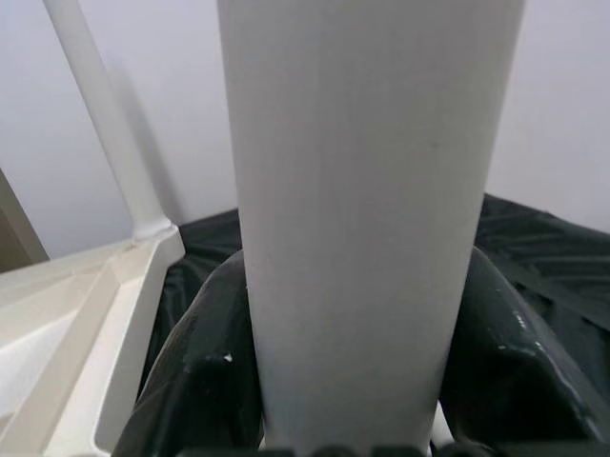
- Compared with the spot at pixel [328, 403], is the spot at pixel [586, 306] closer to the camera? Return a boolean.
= False
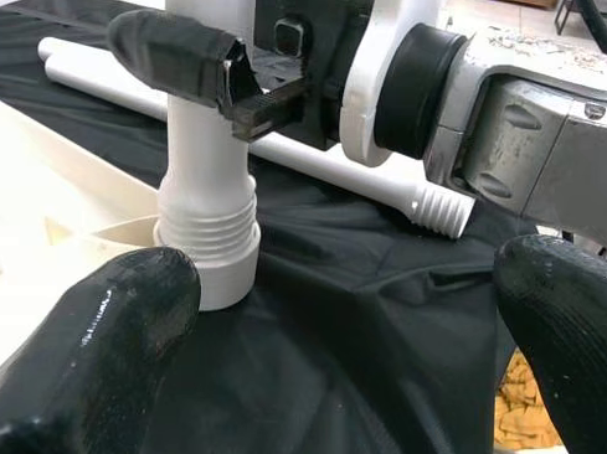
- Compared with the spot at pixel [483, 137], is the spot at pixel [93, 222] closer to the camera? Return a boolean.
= False
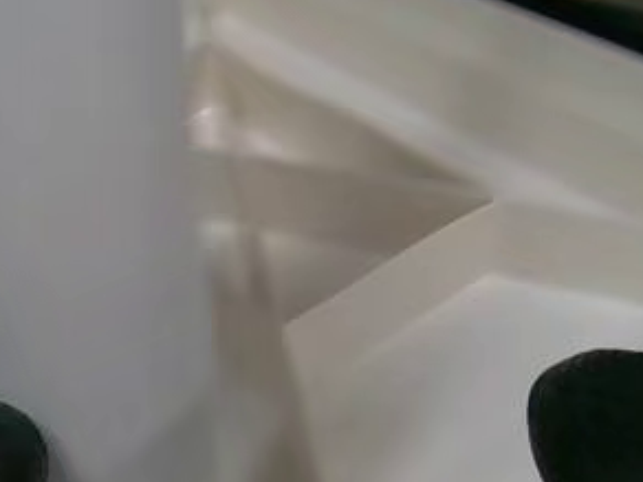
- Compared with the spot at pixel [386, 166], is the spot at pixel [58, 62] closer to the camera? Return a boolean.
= True
